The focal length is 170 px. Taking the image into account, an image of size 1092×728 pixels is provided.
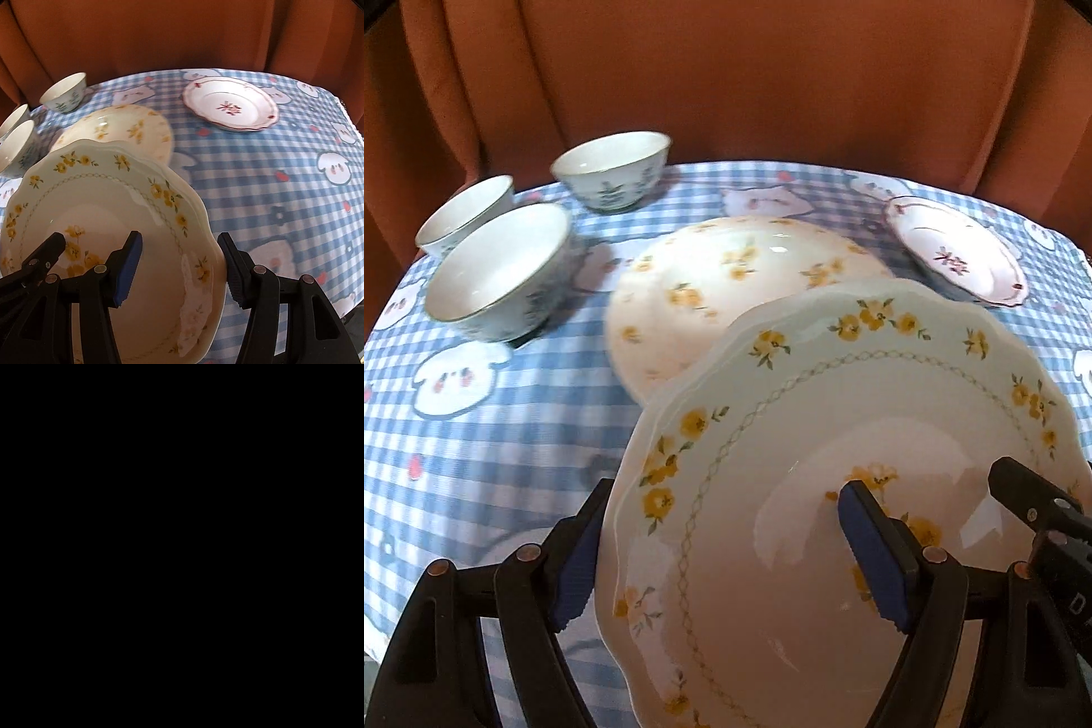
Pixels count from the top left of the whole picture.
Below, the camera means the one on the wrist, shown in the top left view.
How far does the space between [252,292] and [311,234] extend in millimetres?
187

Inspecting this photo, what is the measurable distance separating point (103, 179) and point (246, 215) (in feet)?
0.532

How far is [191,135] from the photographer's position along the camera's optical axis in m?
0.264

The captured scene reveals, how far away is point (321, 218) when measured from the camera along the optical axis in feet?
0.616

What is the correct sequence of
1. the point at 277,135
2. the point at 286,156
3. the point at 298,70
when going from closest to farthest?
1. the point at 286,156
2. the point at 277,135
3. the point at 298,70

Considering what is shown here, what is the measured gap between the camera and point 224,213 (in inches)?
7.83

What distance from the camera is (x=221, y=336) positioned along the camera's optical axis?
4.93 inches

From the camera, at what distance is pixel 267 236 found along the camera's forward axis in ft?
0.597

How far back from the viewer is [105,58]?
0.323 m

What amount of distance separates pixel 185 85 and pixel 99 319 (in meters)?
0.409

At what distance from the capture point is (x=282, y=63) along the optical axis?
0.348 meters

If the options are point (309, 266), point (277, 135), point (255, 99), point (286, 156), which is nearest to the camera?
point (309, 266)

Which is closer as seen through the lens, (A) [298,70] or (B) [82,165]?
(B) [82,165]

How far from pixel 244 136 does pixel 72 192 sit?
252mm

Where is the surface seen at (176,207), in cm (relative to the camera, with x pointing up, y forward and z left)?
(-1.6, 10.8, 0.3)

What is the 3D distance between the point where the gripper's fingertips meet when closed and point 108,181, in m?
0.072

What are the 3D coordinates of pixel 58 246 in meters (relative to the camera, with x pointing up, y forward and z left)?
(-0.048, 0.100, 0.095)

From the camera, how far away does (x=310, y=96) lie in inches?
14.09

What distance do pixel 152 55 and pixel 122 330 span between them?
0.504 metres

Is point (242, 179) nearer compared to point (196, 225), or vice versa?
point (196, 225)

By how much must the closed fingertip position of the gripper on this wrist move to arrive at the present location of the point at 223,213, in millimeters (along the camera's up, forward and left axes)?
(7, 72, -51)

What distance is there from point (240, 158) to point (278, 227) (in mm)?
110

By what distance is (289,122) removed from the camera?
28.8cm

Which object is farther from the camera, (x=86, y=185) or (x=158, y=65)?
(x=158, y=65)

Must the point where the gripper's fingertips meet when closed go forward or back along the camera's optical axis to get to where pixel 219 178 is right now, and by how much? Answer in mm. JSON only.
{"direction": "forward", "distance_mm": 96}

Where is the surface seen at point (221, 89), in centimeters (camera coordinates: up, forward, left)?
(19.2, 31.3, -8.2)

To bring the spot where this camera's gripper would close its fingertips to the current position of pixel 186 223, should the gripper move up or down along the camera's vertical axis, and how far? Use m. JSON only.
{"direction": "up", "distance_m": 0.018}
